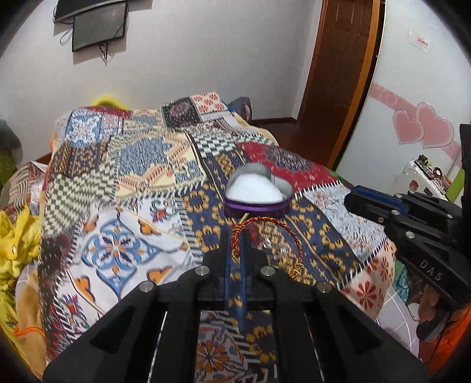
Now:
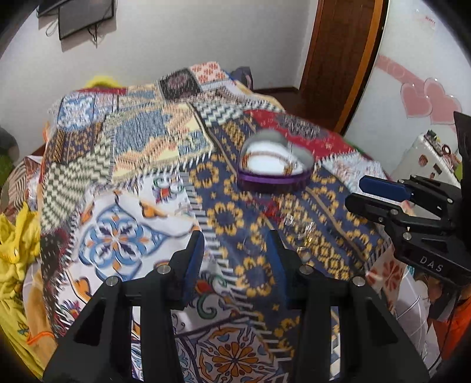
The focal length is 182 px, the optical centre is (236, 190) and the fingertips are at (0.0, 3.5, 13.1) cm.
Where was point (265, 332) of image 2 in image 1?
[238, 336]
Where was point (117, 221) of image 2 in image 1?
[118, 234]
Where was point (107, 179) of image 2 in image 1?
[111, 197]
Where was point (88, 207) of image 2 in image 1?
[92, 219]
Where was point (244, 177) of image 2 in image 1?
[230, 204]
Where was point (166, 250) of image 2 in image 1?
[158, 261]
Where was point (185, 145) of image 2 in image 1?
[182, 173]
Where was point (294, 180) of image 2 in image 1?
[274, 208]
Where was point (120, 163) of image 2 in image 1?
[122, 184]
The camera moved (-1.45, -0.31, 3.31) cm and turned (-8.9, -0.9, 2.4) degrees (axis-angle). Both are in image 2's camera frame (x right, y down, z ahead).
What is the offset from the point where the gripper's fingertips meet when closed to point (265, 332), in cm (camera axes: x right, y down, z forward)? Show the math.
Same point in image 1: (238, 336)
Lens distortion: too large to triangulate
Estimated depth ≈ 11.1 cm
Right of the camera ≈ 2.4 cm
Down from the camera ≈ 11.4 cm
Offset = (right, down, depth) - fingertips = (2.4, 11.4, 11.1) - (0.0, 3.5, 13.1) = (2.4, 7.9, -2.0) cm
If I closed now, would that point be between the fingertips? no
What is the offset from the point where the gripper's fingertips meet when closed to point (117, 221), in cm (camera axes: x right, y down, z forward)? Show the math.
Same point in image 1: (118, 234)
Lens distortion: too large to triangulate
Estimated depth ≈ 16.3 cm
Right of the camera ≈ -12.8 cm
Down from the camera ≈ 3.4 cm
Offset = (right, down, depth) - fingertips = (-12.8, 3.4, 16.3) - (0.0, 3.5, 13.1) = (-12.8, -0.1, 3.2) cm
If I closed now, would that point be between the fingertips? no
